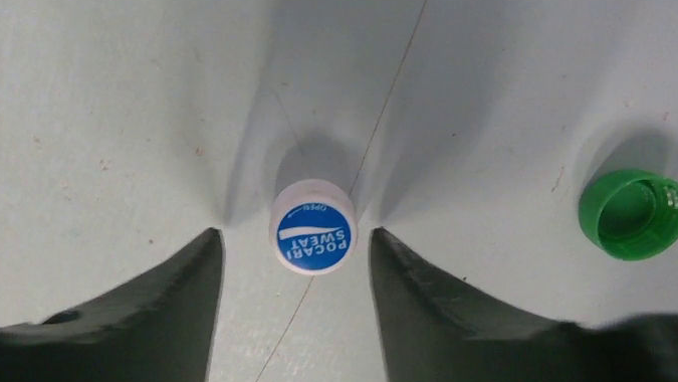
Input: A person faces the camera. To push the green cap at pixel (635, 203) toward the white cap at pixel (312, 213), which way should they slide it, their left or right?
Output: Right
Input: To put the green cap at pixel (635, 203) dead centre, is aiming the camera a bit more to the left the correct fix?
Output: No
